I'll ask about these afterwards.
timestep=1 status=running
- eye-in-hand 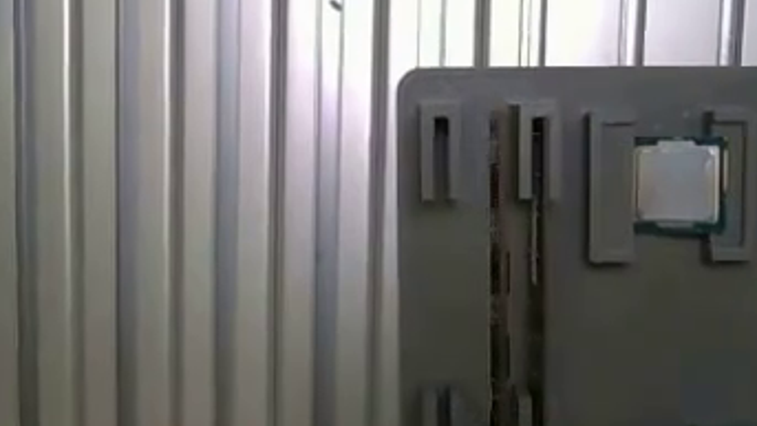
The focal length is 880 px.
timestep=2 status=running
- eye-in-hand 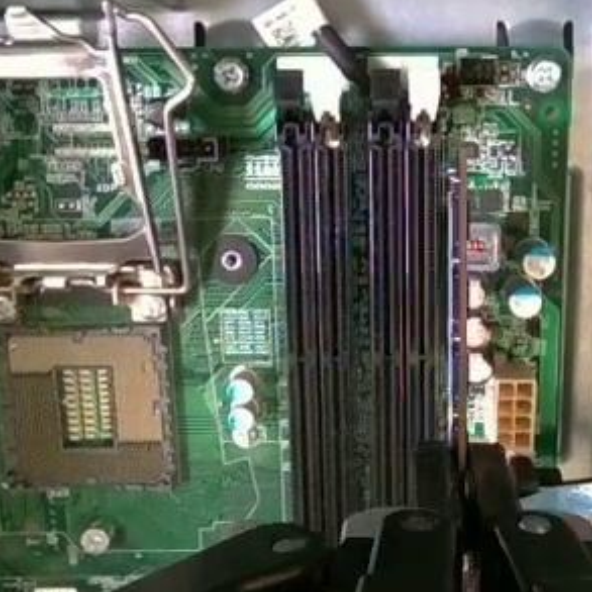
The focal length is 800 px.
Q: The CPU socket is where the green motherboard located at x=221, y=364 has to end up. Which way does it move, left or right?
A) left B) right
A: A
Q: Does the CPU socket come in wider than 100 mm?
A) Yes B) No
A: B
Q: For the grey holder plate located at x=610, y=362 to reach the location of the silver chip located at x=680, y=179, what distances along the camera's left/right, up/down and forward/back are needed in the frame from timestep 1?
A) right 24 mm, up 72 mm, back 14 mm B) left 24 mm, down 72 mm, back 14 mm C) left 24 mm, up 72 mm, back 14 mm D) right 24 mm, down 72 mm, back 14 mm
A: A
